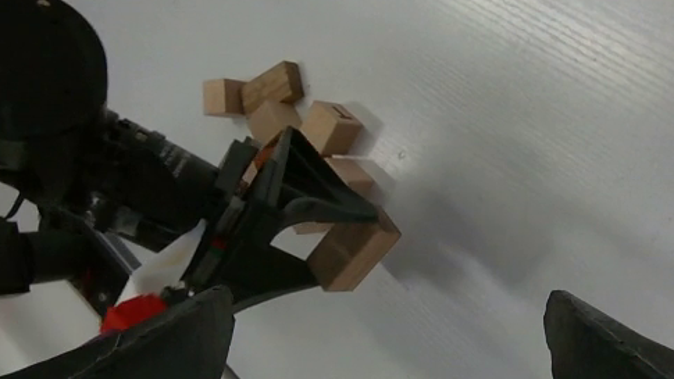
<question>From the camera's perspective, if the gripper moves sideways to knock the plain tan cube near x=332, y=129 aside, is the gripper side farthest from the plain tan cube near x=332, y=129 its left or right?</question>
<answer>right</answer>
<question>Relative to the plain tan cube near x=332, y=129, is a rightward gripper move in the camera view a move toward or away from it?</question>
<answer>away from</answer>
